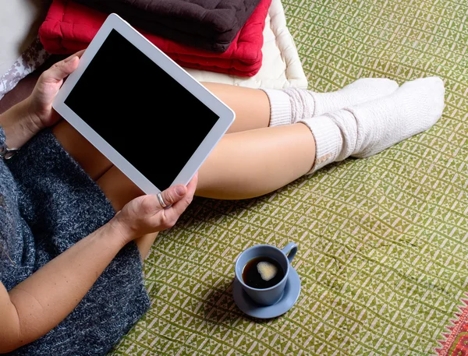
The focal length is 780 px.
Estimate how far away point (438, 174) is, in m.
1.539
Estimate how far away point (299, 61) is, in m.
1.730
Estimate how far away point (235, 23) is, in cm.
163.7
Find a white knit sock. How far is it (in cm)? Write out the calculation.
Location: (377, 121)
Edge pixels: (316, 148), (444, 93)
Span in pixels = sqrt((444 - 316)^2 + (148 - 93)^2) = 139 px
Real span: about 27.7 cm
Distance = focal length * real span / span in pixels = 780 * 27.7 / 139 = 155.4 cm
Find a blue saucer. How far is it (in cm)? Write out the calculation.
Location: (268, 309)
Edge pixels: (237, 305), (299, 292)
Span in pixels = sqrt((299 - 237)^2 + (305 - 292)^2) = 63 px
Real span: about 11.5 cm
Distance = focal length * real span / span in pixels = 780 * 11.5 / 63 = 142.4 cm
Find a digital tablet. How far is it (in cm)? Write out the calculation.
Location: (141, 109)
Edge pixels: (83, 53), (200, 163)
Span in pixels = sqrt((200 - 83)^2 + (163 - 53)^2) = 161 px
Real span: about 27.2 cm
Distance = focal length * real span / span in pixels = 780 * 27.2 / 161 = 131.8 cm
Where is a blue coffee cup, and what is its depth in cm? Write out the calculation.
Location: (272, 254)
Edge pixels: (253, 300), (277, 247)
Span in pixels = sqrt((277 - 253)^2 + (300 - 247)^2) = 58 px
Real span: about 10.1 cm
Distance = focal length * real span / span in pixels = 780 * 10.1 / 58 = 135.8 cm
